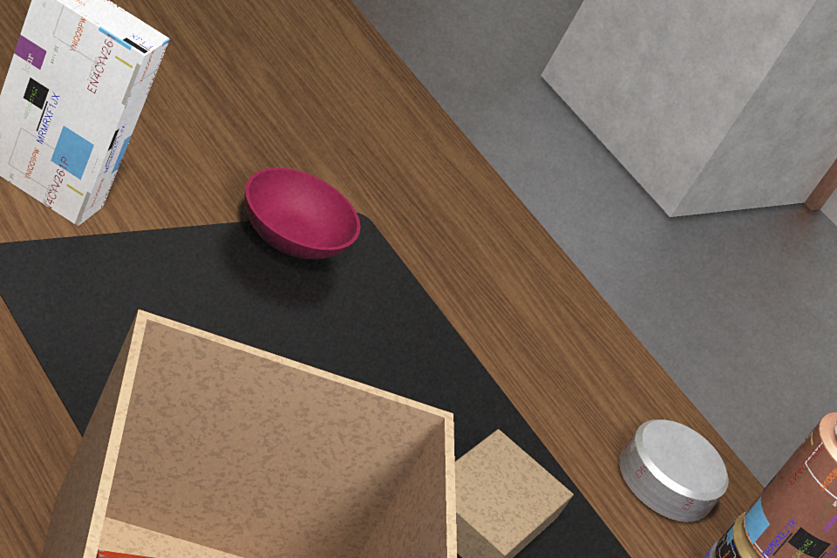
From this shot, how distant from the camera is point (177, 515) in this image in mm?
1004

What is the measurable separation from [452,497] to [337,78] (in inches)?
28.61

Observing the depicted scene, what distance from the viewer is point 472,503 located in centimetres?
112.1

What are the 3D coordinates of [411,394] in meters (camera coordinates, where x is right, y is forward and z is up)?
(-0.006, 1.230, -0.090)

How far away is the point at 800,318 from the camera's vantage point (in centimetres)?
319.4

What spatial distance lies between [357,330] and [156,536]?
305 millimetres

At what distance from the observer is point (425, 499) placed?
934mm

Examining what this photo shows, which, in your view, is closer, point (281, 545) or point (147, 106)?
point (281, 545)

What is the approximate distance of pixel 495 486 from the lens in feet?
3.757

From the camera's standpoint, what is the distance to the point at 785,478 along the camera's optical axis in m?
1.128

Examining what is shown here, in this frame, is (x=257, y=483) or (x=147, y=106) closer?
(x=257, y=483)

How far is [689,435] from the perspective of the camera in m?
1.287

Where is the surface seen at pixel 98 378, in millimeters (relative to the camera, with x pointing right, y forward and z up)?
(-223, 1098, -70)

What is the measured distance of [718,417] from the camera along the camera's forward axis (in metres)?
2.807

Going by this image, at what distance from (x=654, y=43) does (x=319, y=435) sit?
7.981ft

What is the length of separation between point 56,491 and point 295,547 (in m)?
0.157

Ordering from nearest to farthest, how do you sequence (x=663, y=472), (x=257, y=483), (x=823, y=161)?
(x=257, y=483) → (x=663, y=472) → (x=823, y=161)
